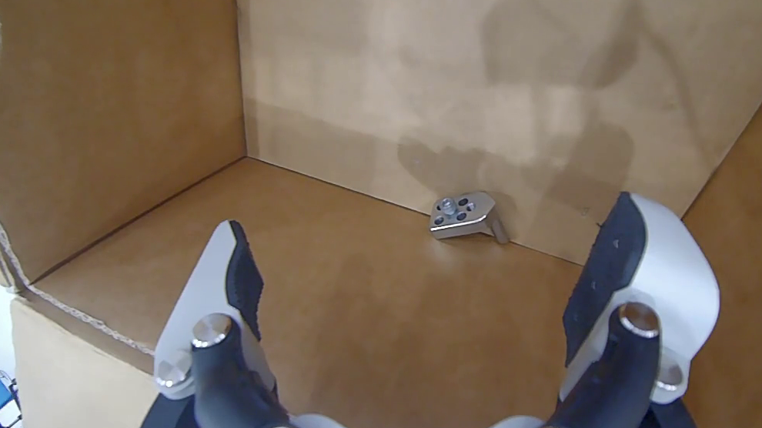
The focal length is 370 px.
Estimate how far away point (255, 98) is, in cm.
24.8
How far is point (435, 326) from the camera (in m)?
0.181
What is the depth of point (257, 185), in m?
0.248
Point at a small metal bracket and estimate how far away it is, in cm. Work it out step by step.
Location: (472, 213)
Edges: (431, 213), (499, 218)
Apparent size = sqrt((499 - 431)**2 + (218 - 213)**2) = 68 px
True size ~ 4.3 cm
Depth = focal length * true size / apparent size = 370 * 4.3 / 68 = 23.4 cm
